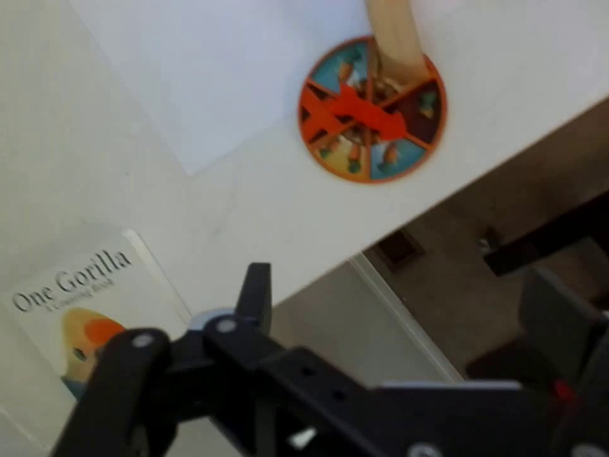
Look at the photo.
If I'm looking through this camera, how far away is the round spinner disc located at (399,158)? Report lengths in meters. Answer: around 0.31 m
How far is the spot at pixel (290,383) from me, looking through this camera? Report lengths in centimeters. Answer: around 9 cm
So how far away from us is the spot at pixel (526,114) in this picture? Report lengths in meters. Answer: around 0.29 m
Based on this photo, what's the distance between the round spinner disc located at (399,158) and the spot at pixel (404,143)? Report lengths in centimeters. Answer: around 1 cm
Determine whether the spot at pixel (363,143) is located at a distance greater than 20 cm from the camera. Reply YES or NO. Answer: YES
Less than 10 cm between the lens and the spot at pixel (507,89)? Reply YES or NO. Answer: NO
